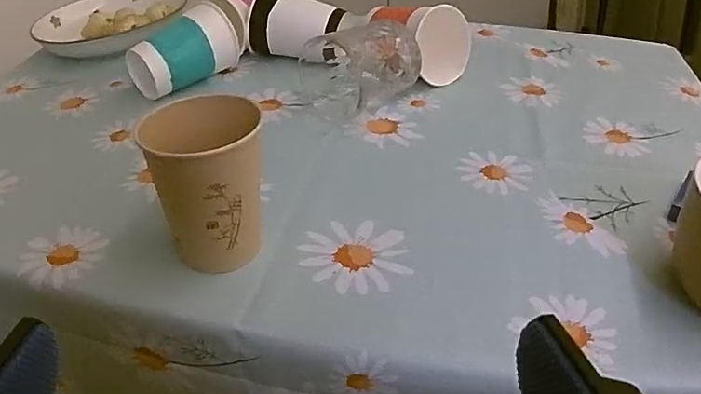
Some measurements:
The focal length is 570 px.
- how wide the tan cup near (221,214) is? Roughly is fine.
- I'd say 0.06 m.
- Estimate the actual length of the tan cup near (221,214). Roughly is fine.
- 0.10 m end to end.
